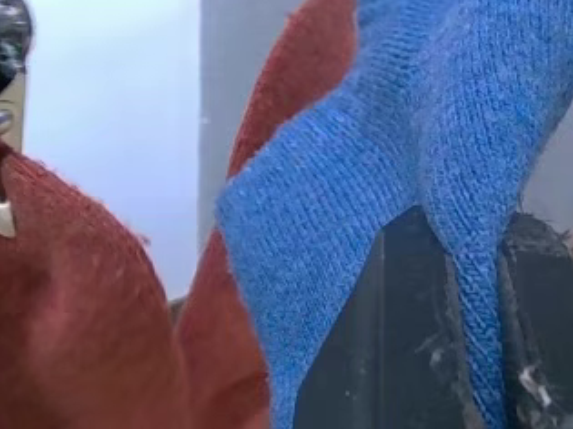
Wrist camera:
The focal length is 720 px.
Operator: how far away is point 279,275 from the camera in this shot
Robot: ~11.3 cm.
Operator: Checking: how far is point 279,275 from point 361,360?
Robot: ~4.7 cm.
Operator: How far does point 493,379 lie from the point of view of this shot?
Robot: ~7.0 cm.
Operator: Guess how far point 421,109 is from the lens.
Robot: ~9.9 cm.
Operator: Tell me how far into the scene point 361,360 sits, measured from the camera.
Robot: ~6.7 cm.
